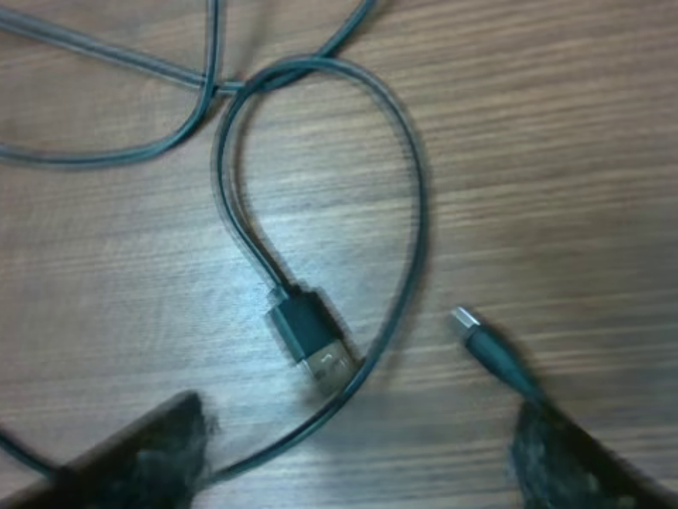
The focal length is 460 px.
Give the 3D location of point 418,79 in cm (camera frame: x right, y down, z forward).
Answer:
(2.4, -5.3, 13.8)

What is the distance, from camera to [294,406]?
0.456 ft

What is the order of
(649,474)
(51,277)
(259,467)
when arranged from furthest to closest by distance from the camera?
(51,277) > (259,467) > (649,474)

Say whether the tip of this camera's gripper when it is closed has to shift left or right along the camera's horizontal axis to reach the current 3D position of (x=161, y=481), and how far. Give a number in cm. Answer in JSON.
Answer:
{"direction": "left", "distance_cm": 3.5}

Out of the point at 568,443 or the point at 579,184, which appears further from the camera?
the point at 579,184

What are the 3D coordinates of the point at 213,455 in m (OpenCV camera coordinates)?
(-0.038, 0.062, 0.143)

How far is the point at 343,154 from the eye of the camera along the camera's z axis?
14.2 cm

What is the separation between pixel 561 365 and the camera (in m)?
0.124

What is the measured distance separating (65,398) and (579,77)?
190mm

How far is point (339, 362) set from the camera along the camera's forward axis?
0.448 feet

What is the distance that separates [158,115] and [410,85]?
8.4 centimetres

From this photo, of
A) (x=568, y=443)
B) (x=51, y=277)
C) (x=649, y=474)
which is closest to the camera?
(x=568, y=443)

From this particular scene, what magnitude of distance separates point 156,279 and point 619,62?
0.155m

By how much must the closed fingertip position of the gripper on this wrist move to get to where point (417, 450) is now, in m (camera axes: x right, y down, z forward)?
(0.018, 0.022, 0.036)

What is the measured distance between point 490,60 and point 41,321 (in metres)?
0.169

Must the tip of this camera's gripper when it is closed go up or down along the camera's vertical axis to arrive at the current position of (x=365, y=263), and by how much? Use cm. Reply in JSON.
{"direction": "up", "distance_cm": 3.1}

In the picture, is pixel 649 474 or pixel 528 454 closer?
pixel 528 454

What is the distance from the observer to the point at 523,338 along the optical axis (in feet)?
0.415

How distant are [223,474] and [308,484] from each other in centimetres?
2.7

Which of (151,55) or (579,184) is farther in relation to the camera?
(151,55)

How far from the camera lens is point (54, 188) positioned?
0.534ft

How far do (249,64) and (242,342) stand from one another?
3.52 inches

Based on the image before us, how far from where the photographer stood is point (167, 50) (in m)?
0.158

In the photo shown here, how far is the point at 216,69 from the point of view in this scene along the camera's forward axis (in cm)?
15.2

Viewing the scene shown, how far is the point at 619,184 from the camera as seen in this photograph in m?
0.124

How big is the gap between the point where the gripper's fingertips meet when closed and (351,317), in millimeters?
45

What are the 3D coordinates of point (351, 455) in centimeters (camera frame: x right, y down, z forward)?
(0.4, 5.9, 13.5)
